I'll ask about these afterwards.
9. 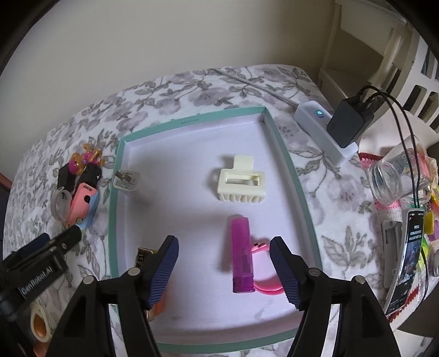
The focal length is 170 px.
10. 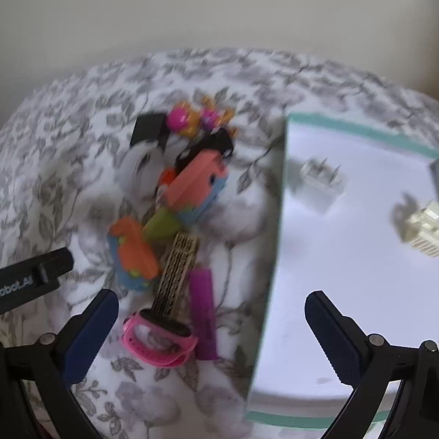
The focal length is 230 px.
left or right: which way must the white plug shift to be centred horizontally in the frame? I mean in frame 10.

left

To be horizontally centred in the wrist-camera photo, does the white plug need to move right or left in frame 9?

right

